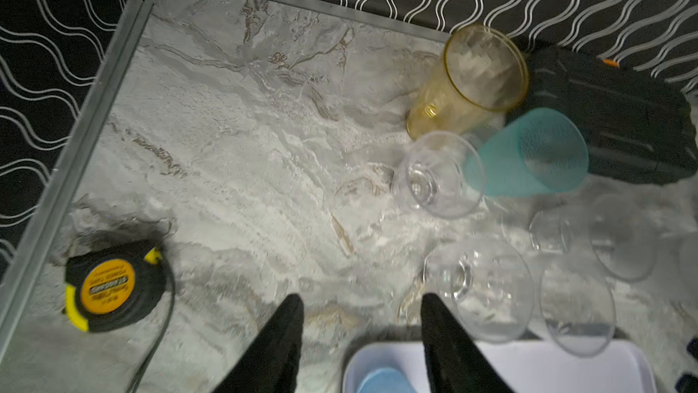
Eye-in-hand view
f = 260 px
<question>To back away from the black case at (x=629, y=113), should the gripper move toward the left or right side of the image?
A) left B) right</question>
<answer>A)</answer>
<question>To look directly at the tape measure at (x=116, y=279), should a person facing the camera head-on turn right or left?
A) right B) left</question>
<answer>A)</answer>
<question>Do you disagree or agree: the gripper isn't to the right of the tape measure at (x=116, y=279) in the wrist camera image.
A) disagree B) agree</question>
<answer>A)</answer>
